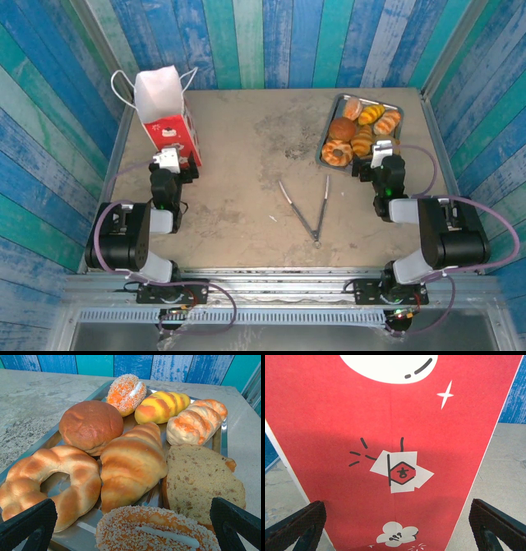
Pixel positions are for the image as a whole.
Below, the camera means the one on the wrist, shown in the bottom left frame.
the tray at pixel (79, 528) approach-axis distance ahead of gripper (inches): 1.5
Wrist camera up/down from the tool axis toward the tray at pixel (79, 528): down
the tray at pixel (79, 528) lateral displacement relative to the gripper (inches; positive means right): -2.1
